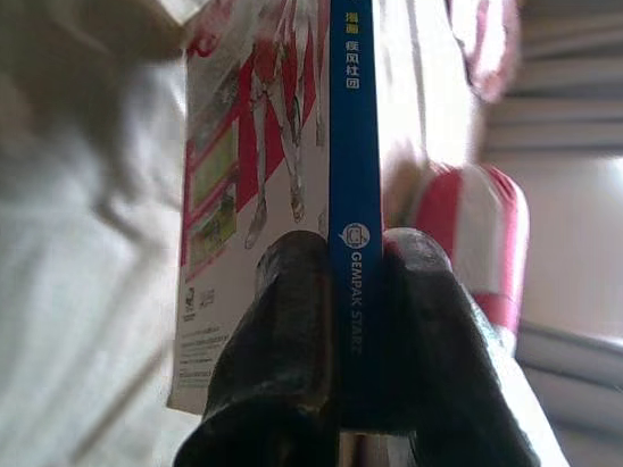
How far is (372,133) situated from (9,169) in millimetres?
147

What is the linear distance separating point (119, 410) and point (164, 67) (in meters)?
0.183

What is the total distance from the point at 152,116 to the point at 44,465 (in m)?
0.170

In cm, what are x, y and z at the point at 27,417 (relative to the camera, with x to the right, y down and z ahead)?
(-12.1, 7.8, 19.3)

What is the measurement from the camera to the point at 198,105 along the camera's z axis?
0.237 m

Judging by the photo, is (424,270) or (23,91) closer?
(424,270)

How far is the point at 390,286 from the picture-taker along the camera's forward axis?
0.255 ft

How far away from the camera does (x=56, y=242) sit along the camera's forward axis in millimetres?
193

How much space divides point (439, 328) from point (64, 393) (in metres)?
0.205

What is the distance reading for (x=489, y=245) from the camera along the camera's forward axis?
68.5cm

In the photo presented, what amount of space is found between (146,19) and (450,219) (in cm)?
57.0

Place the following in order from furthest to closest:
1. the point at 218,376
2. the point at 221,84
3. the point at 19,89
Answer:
1. the point at 221,84
2. the point at 19,89
3. the point at 218,376

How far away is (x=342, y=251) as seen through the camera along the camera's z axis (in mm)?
82

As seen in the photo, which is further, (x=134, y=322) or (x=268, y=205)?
(x=134, y=322)

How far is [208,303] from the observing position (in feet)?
0.628

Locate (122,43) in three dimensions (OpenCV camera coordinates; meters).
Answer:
(-0.087, -0.087, 0.206)

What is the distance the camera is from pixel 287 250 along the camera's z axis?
7.9 cm

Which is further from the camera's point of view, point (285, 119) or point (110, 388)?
point (110, 388)

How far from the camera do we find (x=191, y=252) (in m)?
0.218

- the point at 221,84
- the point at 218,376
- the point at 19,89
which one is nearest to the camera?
the point at 218,376

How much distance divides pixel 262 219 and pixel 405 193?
63.0cm

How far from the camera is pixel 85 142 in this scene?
0.648 feet

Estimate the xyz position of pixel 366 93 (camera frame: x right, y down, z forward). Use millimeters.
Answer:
(11, -30, 98)
